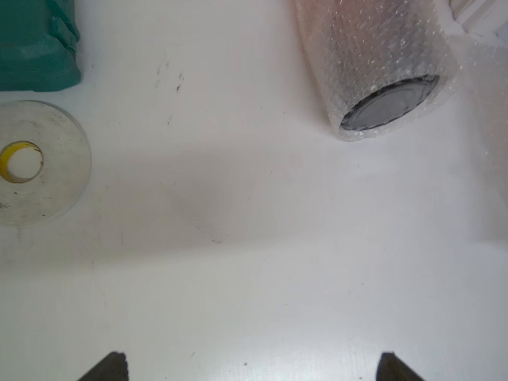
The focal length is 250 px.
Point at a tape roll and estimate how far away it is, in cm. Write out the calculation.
Position in the image: (14, 201)
Endpoints: (1, 104), (37, 224)
Span in the image = √((37 − 1)² + (224 − 104)²) = 125 px
Actual span ≈ 12.4 cm
Depth = focal length × actual span ÷ span in the image = 250 × 12.4 ÷ 125 = 24.8 cm
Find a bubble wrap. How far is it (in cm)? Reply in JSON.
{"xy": [373, 43], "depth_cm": 22.3}
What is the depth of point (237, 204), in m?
0.276
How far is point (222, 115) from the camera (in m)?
0.291
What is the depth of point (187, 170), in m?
0.276
